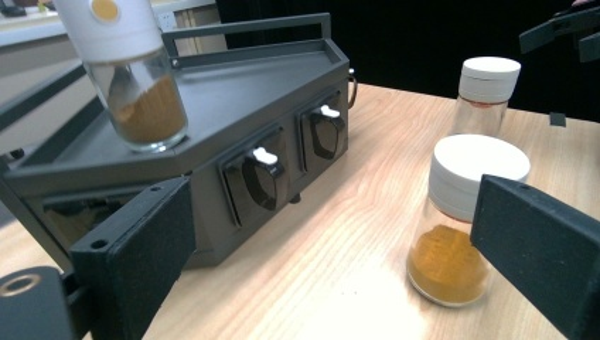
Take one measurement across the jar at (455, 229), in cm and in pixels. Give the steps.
Physical size ≈ 14.1 cm
Edge pixels: (431, 299), (489, 138)
Apparent size = √((489 − 431)² + (299 − 138)²) = 171 px
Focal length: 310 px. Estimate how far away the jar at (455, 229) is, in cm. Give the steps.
Depth = focal length × physical size ÷ apparent size = 310 × 14.1 ÷ 171 = 25.6 cm
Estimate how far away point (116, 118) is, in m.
0.26
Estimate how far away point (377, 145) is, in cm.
50.1
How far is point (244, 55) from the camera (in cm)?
48.3
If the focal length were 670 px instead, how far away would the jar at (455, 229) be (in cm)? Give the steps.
Depth = focal length × physical size ÷ apparent size = 670 × 14.1 ÷ 171 = 55.2 cm
